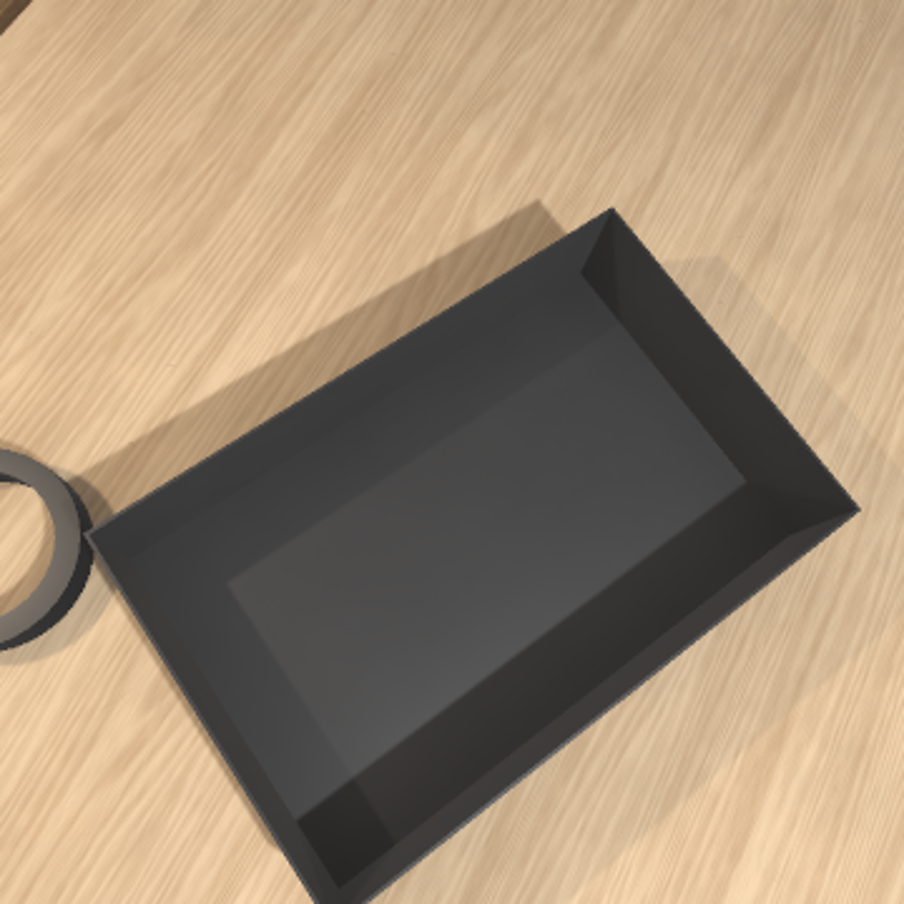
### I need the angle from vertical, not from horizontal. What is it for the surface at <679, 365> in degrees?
0

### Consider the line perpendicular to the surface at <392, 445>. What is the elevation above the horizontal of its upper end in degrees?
90

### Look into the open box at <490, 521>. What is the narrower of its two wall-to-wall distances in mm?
194

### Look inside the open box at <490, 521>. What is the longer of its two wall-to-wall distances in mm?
302

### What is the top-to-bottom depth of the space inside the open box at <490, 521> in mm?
70

